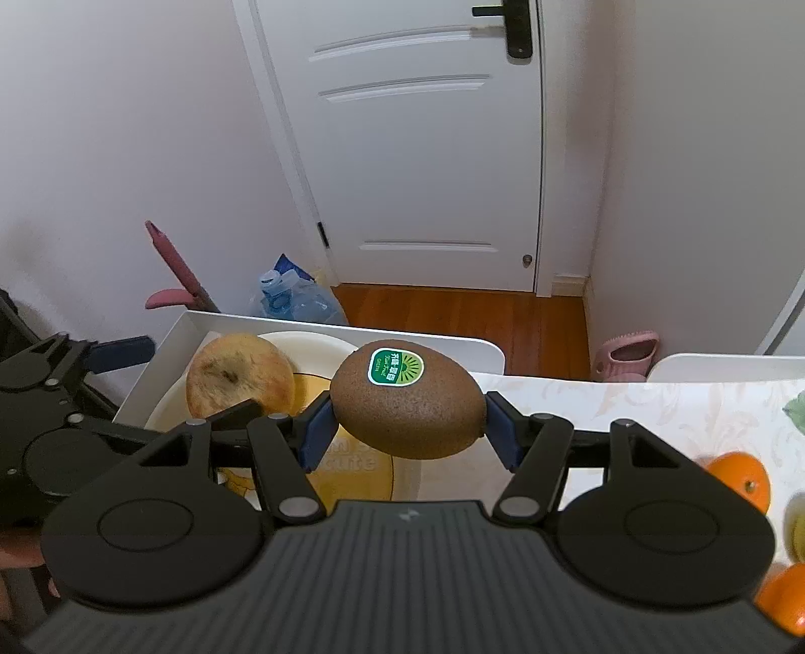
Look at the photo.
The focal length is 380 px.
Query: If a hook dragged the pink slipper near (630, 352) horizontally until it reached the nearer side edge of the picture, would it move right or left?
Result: right
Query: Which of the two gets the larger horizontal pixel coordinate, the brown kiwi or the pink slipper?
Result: the pink slipper
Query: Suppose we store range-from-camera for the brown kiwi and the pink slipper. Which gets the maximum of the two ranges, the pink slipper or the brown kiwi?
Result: the pink slipper
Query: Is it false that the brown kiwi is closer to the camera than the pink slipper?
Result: no
